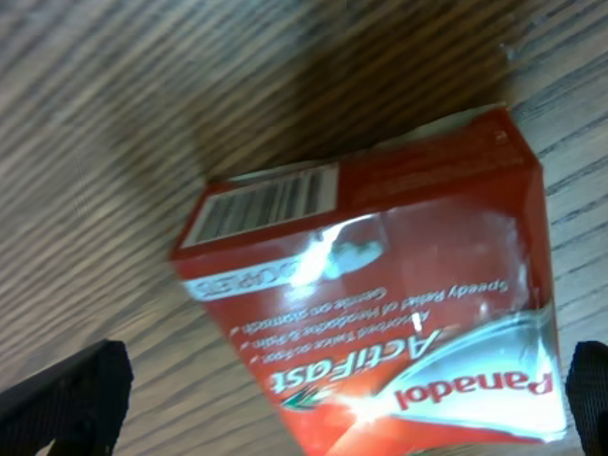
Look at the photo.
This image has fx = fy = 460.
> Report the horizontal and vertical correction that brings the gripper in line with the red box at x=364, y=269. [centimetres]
Right by 0.4cm, up by 2.2cm
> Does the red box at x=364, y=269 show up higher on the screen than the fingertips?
Yes
